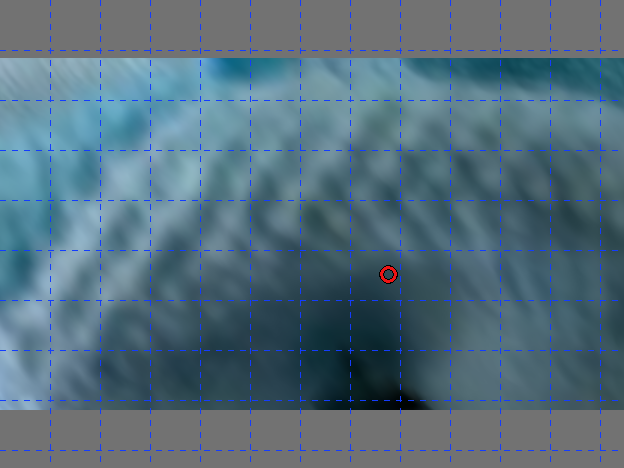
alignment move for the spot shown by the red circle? Needs 0.0 cm right and 3.6 cm up to point at the spot shown by the red circle.
